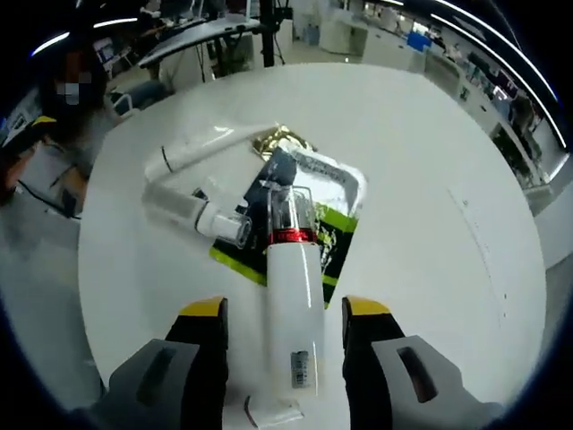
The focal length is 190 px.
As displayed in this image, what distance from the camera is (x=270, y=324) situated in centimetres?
11.7

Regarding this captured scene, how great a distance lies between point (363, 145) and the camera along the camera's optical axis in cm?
23.6

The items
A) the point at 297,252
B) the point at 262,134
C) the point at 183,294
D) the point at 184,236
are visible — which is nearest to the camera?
the point at 297,252

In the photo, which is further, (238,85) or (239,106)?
(238,85)

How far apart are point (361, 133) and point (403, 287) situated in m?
0.218

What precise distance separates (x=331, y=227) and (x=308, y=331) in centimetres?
10.0

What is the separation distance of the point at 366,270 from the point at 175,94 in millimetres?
504

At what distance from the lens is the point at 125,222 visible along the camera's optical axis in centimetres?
18.2

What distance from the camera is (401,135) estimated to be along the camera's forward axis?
0.833 ft

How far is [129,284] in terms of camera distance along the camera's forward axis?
0.150 m

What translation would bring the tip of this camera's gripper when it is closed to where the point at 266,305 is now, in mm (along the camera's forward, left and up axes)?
(23, 26, -21)

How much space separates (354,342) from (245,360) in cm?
11.6

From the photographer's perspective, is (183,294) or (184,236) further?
(184,236)

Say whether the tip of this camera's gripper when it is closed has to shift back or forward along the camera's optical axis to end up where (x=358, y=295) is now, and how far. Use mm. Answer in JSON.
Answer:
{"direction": "forward", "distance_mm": 25}

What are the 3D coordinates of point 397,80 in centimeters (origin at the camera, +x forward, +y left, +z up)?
(39.2, -35.3, 41.9)

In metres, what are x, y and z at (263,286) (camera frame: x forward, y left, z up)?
(0.158, 0.018, -0.062)

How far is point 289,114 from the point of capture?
26.4 cm

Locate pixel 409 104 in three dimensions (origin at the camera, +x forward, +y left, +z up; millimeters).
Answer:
(317, -297, 264)

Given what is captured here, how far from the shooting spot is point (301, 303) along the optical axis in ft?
0.378

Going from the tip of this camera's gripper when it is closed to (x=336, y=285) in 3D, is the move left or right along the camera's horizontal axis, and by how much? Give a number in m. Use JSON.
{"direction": "right", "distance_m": 0.035}

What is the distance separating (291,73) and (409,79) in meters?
0.455

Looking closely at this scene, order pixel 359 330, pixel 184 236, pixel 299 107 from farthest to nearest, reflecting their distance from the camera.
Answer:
1. pixel 299 107
2. pixel 184 236
3. pixel 359 330

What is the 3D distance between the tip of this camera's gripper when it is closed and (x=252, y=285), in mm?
50

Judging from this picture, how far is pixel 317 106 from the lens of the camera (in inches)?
10.91

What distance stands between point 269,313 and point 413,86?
69.2cm

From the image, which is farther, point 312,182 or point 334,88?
point 334,88

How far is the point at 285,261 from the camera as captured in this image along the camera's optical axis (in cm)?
12.7
